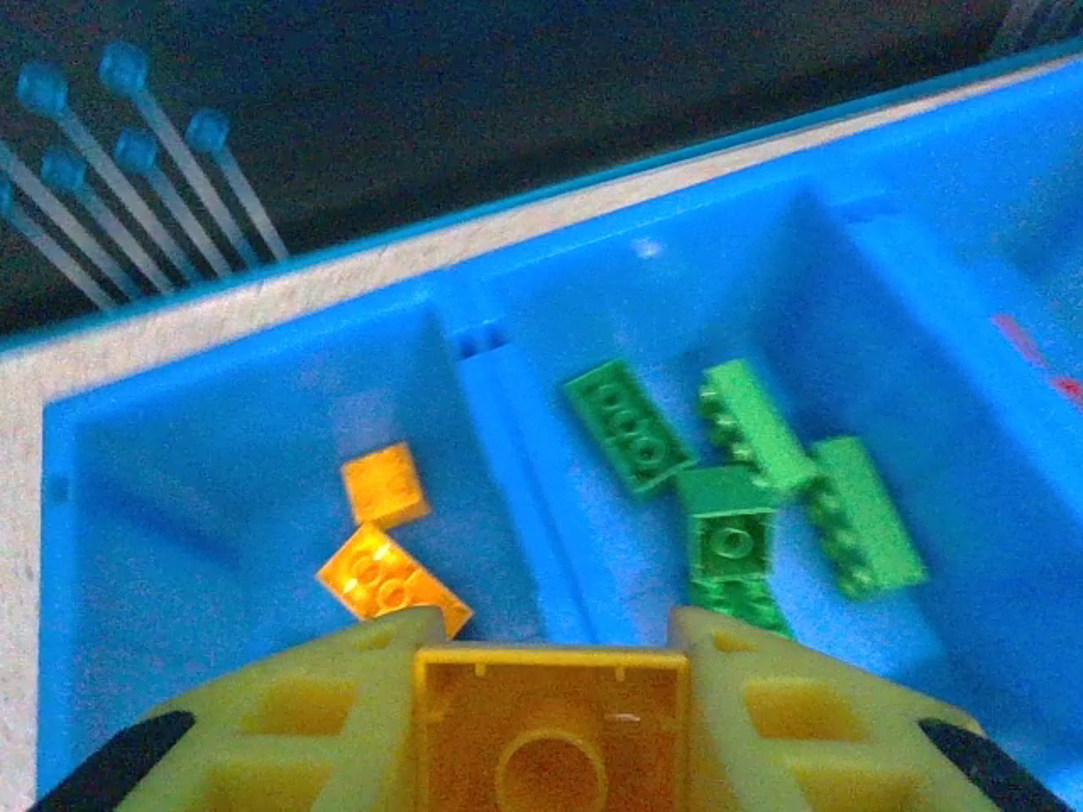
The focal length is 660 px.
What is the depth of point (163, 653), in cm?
23.0
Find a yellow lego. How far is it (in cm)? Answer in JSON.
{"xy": [381, 481], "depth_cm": 30.3}
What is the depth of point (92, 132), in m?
0.319
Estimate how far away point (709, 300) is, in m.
0.293
